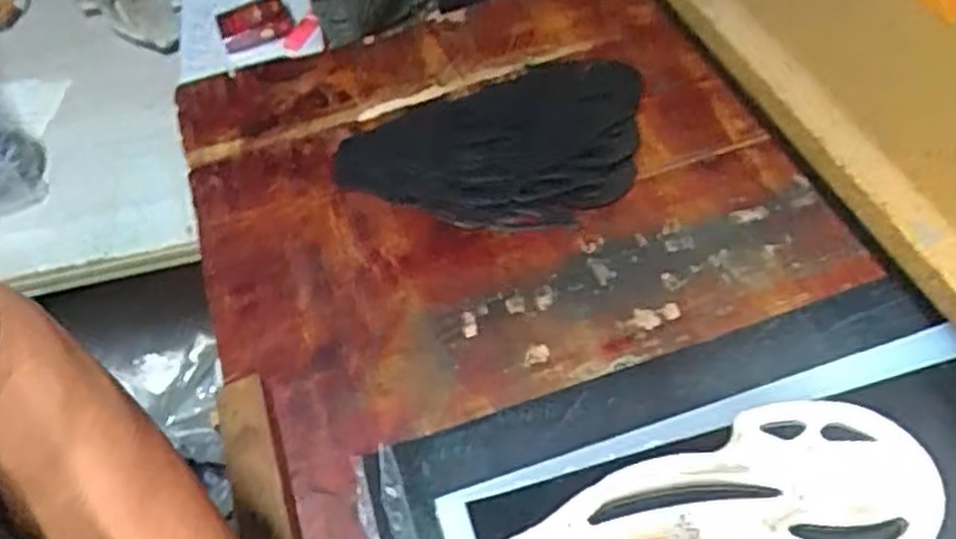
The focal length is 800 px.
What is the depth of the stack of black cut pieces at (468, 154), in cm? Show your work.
Endpoints: (332, 166), (639, 135)
True size: about 27.1 cm
Size in pixels = sqrt((639 - 332)^2 + (166 - 135)^2) = 309 px
Distance = focal length * true size / size in pixels = 800 * 27.1 / 309 = 70.2 cm
